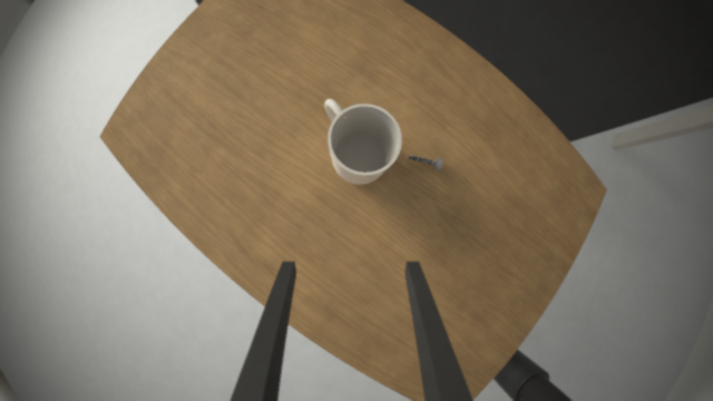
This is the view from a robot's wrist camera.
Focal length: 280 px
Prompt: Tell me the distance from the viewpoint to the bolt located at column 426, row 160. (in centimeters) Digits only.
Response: 41.3

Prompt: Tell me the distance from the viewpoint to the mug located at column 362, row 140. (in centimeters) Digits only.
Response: 41.9

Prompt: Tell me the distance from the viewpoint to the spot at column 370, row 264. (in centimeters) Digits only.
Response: 41.8

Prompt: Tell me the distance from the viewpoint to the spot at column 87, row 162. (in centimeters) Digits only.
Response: 114.8

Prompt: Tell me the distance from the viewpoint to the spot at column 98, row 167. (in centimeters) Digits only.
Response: 115.2

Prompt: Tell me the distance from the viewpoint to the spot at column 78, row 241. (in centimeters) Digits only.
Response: 112.9

